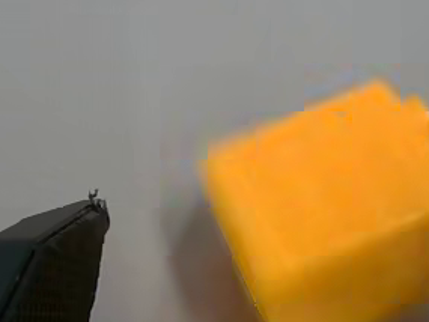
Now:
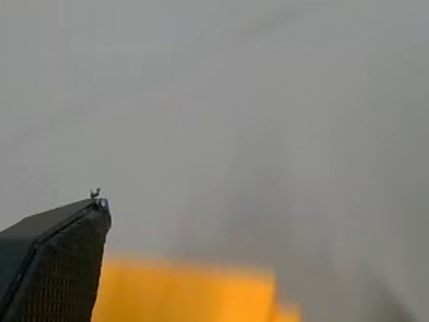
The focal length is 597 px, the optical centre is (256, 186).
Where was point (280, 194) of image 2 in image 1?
hidden
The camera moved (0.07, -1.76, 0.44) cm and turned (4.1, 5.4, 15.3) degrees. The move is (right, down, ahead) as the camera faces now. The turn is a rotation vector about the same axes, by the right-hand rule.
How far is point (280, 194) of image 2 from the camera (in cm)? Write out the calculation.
Match in image 1: hidden, so can't triangulate
Depth ≈ 18.1 cm
